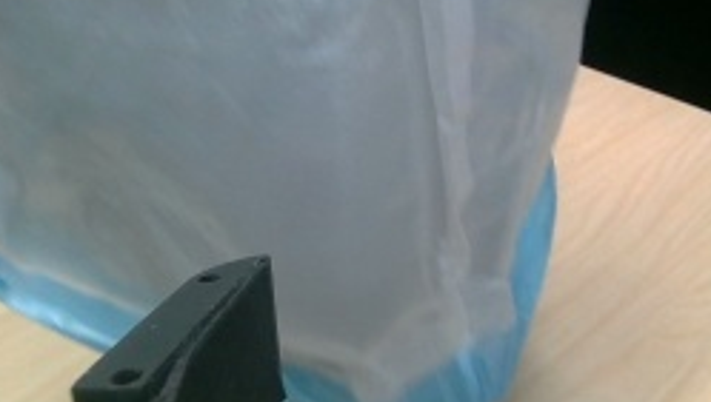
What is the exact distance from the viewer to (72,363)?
16.07 inches

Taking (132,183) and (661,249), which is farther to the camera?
(661,249)

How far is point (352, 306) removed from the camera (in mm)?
192

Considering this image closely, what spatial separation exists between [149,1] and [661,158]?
1.670ft

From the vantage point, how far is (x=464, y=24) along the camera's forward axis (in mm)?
163

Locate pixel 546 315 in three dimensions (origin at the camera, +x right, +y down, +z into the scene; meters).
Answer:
(0.129, 0.077, 0.401)

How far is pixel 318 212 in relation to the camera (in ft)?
0.586

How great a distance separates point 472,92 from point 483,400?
0.400 feet

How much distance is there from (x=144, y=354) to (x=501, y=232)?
0.547ft

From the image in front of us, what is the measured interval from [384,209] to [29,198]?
120mm

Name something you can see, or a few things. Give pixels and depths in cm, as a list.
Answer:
- bagged bin (229, 152): 17.0 cm

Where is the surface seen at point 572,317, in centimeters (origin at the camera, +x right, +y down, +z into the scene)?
(14.6, 7.8, 39.7)

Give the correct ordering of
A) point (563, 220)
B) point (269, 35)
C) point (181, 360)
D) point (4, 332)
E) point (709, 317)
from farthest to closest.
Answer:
1. point (563, 220)
2. point (4, 332)
3. point (709, 317)
4. point (269, 35)
5. point (181, 360)

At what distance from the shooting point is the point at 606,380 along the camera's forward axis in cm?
35.3

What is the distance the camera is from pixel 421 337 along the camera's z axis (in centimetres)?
21.0

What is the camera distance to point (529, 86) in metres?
0.198

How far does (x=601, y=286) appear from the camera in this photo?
0.417 metres

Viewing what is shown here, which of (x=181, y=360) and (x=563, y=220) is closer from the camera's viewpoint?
(x=181, y=360)
